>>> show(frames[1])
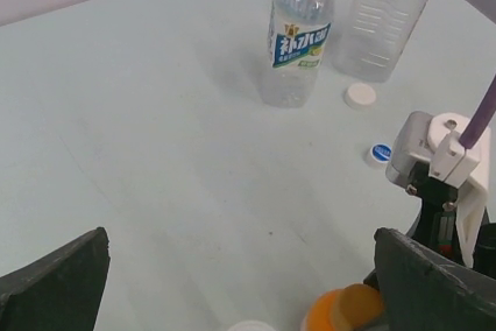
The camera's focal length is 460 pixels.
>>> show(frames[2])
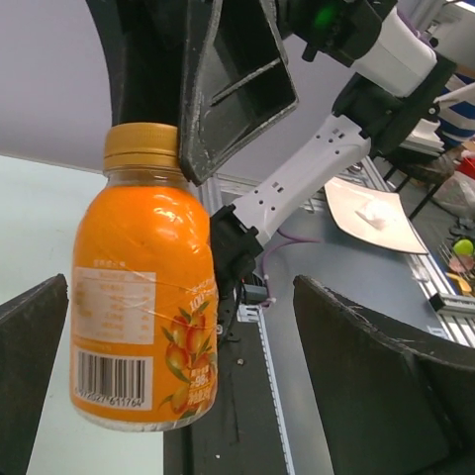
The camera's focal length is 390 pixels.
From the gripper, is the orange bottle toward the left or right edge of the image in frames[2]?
left

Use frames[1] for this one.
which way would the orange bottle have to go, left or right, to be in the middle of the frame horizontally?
left

